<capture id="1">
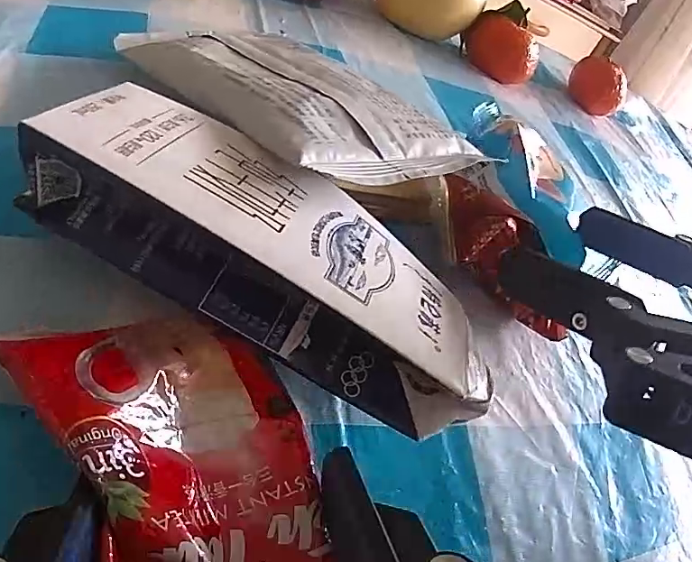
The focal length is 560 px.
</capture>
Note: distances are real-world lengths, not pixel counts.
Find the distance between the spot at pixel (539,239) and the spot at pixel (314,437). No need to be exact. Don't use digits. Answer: Thirteen centimetres.
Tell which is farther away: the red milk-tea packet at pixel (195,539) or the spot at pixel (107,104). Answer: The spot at pixel (107,104).
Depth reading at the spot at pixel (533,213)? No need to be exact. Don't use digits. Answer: Twenty-three centimetres.
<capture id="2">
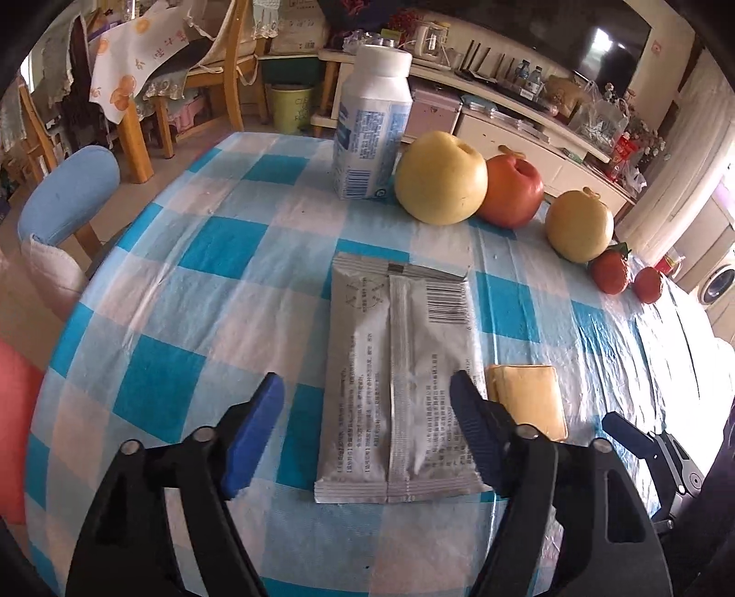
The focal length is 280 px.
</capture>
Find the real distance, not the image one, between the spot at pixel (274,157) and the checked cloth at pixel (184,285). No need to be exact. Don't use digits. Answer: Eighteen centimetres.
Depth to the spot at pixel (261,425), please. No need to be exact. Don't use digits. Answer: Nine centimetres.
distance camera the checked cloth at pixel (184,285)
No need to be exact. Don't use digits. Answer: Sixteen centimetres.
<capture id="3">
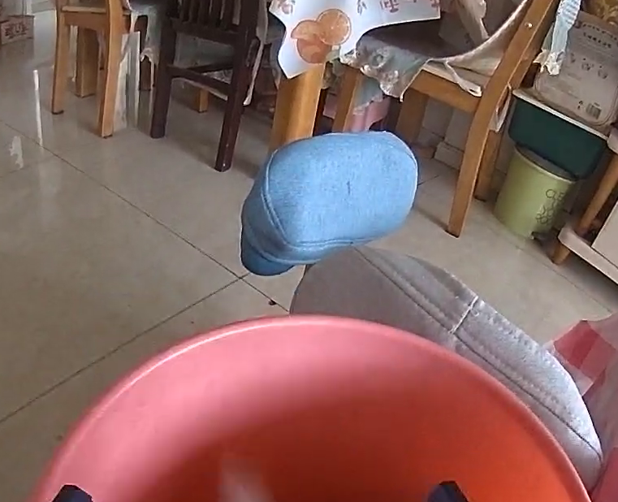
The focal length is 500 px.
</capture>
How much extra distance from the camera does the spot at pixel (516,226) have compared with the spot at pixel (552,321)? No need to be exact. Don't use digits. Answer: Thirty-one centimetres.
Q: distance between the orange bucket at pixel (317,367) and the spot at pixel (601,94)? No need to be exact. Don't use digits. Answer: One hundred forty-six centimetres.
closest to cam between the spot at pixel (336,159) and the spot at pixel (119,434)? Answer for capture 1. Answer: The spot at pixel (119,434).
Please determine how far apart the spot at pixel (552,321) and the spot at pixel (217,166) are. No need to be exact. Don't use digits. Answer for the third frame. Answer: One hundred one centimetres.
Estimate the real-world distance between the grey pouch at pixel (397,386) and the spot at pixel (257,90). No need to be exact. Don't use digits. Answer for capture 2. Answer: One hundred fifty-two centimetres.
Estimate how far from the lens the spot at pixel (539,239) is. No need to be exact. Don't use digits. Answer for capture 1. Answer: Twenty-two centimetres.
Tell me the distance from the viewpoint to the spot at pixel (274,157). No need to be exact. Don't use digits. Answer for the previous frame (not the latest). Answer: Twenty-six centimetres.
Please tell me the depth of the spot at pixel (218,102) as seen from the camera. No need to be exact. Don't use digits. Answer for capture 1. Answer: Seventeen centimetres.
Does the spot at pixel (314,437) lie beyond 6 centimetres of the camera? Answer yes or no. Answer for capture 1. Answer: Yes.
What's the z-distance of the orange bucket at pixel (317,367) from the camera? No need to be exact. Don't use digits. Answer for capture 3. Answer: Twenty-one centimetres.
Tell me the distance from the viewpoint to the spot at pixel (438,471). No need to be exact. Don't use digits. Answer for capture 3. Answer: Twenty-two centimetres.
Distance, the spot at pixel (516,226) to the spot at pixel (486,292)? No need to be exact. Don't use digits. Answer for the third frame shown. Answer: Forty centimetres.
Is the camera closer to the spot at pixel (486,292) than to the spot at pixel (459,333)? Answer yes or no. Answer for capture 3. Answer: No.
